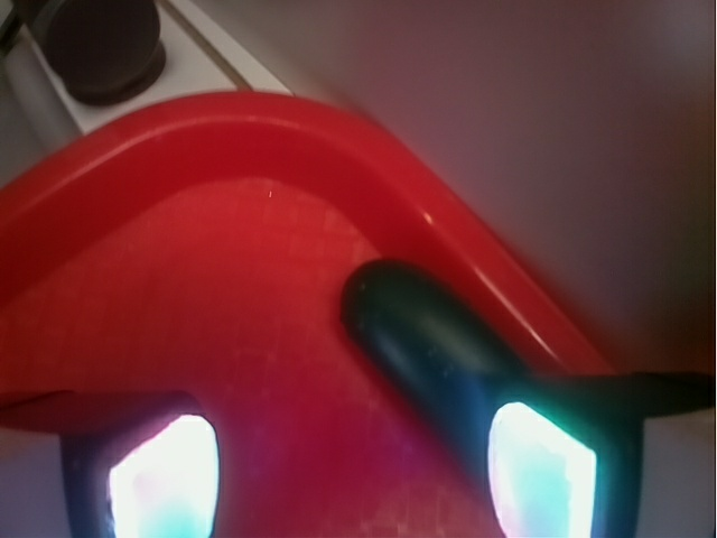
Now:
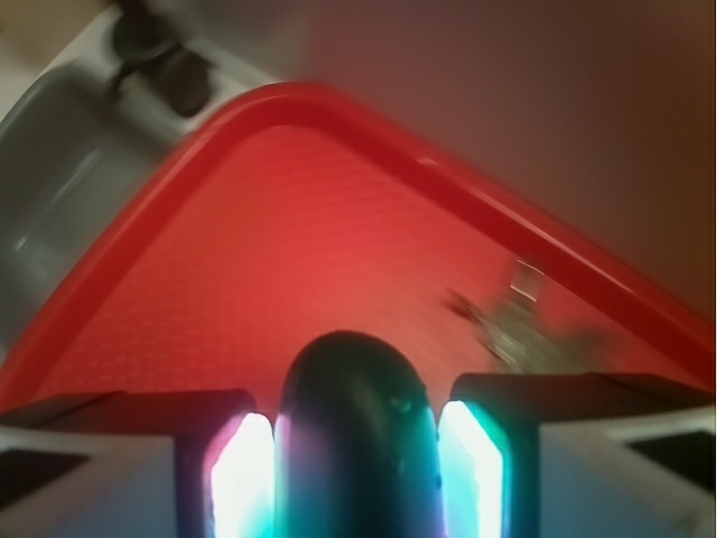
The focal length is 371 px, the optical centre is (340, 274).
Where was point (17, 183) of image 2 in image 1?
out of view
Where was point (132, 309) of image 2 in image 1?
out of view
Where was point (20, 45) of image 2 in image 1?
out of view
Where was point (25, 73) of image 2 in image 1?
out of view
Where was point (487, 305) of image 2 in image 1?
out of view
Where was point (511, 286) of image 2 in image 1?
out of view
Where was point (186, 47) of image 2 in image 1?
out of view
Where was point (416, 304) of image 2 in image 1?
out of view
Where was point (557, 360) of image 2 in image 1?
out of view
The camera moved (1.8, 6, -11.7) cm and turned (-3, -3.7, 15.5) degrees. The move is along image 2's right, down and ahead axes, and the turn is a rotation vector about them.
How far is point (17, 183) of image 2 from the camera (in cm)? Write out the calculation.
In image 1: out of view, so can't triangulate
Depth ≈ 25.7 cm
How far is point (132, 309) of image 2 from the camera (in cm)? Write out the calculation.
In image 1: out of view, so can't triangulate
Depth ≈ 19.9 cm
